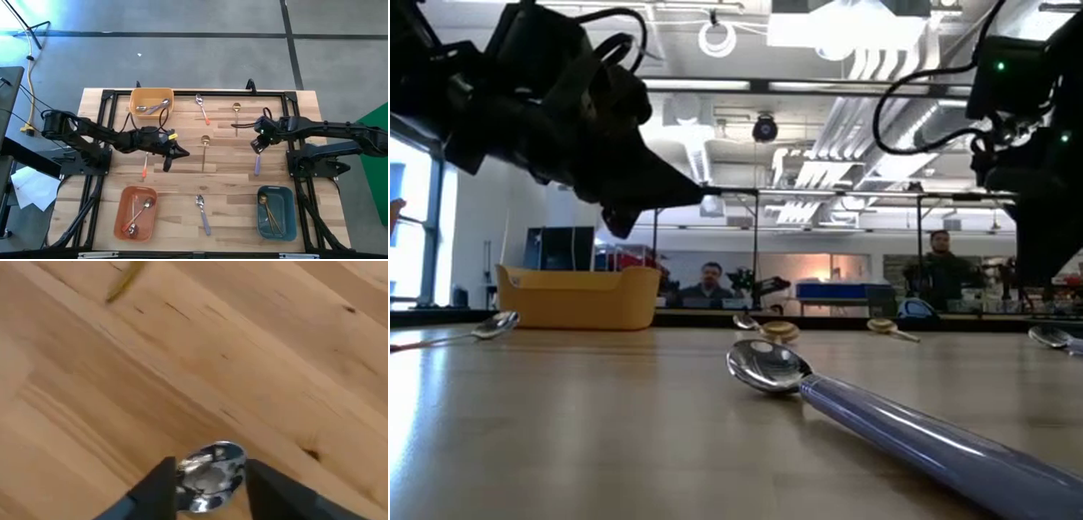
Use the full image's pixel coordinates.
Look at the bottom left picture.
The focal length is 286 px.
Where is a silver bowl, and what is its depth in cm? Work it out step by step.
Position in the image: (211, 481)
Opposite edges: (211, 444), (211, 510)
Size in pixels = 510 - 444 = 66 px
Real size: about 3.9 cm
Distance = focal length * real size / size in pixels = 286 * 3.9 / 66 = 16.9 cm
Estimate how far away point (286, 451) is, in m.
0.174
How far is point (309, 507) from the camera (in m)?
0.068
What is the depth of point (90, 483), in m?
0.174
